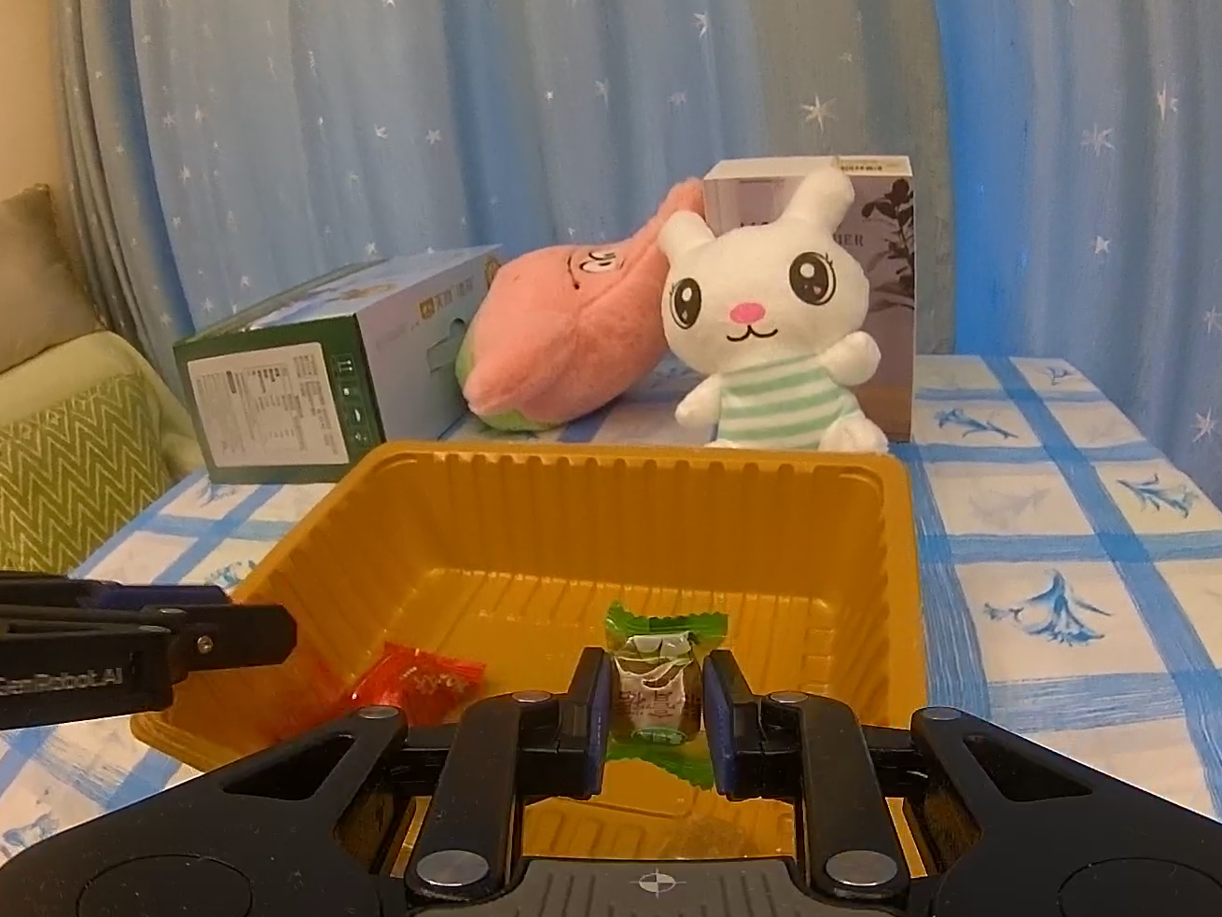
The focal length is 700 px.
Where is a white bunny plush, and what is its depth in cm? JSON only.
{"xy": [763, 307], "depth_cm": 36.3}
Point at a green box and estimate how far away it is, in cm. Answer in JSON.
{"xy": [343, 361], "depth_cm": 43.9}
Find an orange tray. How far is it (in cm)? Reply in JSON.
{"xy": [494, 555], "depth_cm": 36.0}
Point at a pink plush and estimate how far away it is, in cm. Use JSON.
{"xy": [566, 327], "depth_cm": 47.1}
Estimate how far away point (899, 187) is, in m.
0.38
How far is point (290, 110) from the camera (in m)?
0.79
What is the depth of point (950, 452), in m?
0.44
